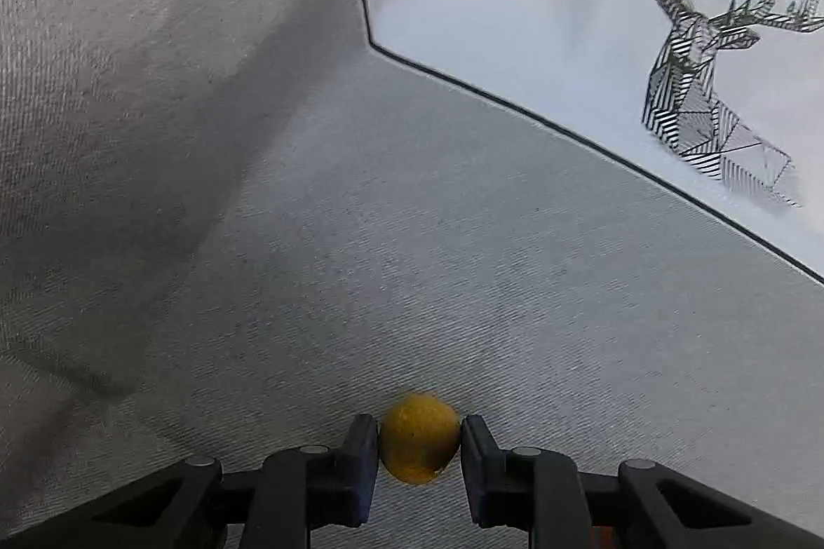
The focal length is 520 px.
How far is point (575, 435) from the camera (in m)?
0.189
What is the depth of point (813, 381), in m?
0.217
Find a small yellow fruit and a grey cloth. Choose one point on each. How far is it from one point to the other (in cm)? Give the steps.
Small yellow fruit: pixel (420, 432), depth ≈ 14.2 cm
Grey cloth: pixel (170, 217), depth ≈ 15.8 cm
Offset across the image ≈ 10.5 cm
Depth offset = 15.8 − 14.2 = 1.6 cm
Distance = √(offset across the image² + depth offset²) = √(10.5² + 1.6²) = 10.6 cm
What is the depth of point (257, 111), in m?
0.176
